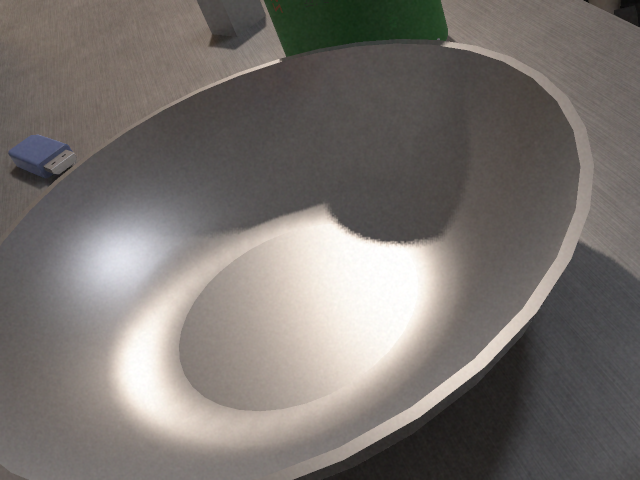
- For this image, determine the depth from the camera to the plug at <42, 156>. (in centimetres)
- Around 37.2 centimeters.
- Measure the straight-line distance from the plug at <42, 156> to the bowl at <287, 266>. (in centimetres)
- Around 17.9 centimeters.
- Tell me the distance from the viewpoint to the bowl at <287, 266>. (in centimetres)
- Around 25.2 centimeters.
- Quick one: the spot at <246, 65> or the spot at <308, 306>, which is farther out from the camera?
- The spot at <246, 65>.
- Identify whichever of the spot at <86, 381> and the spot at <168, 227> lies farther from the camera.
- The spot at <168, 227>.
